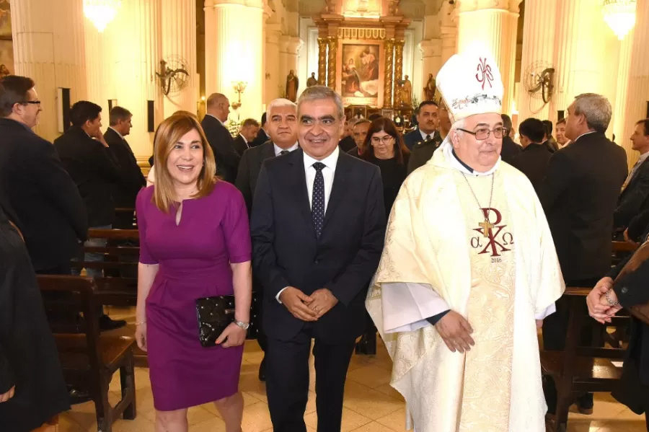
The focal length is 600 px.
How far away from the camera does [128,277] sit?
194 inches

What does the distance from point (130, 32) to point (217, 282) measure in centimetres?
1104

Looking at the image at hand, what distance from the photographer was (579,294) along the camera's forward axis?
115 inches

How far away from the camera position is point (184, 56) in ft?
43.7

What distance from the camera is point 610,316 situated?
2173 mm

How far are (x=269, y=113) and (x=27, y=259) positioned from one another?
2013mm

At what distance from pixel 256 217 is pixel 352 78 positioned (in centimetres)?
2369

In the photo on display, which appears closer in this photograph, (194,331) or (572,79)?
(194,331)

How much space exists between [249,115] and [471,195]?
15.0 m

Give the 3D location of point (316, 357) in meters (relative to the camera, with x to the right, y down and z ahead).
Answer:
(-0.03, 0.66, 2.76)

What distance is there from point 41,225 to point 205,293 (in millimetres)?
1883

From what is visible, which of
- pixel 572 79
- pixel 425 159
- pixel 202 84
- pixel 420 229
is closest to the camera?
pixel 420 229

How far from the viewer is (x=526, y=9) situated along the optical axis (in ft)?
39.1

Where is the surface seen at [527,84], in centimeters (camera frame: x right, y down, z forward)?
(390, -253, 1139)

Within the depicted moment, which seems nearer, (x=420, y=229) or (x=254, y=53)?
(x=420, y=229)

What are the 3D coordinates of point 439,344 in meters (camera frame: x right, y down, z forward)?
(0.48, 0.54, 2.47)

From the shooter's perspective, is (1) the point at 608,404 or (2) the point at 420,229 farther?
(1) the point at 608,404

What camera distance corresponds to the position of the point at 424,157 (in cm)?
469

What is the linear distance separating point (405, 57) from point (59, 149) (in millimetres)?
23992

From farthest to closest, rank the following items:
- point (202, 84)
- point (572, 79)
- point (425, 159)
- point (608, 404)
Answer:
point (202, 84), point (572, 79), point (425, 159), point (608, 404)

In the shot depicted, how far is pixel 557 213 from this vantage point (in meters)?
3.75

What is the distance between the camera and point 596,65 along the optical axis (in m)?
10.7

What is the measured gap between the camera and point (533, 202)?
99.7 inches
